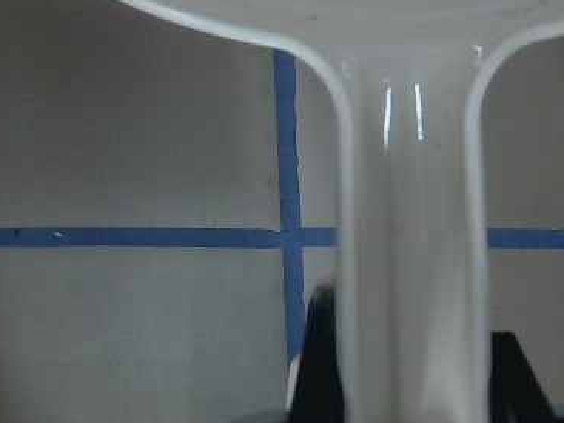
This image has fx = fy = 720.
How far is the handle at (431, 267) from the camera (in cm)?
14.3
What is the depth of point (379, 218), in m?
0.147
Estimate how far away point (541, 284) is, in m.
0.348
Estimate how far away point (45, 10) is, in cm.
33.0
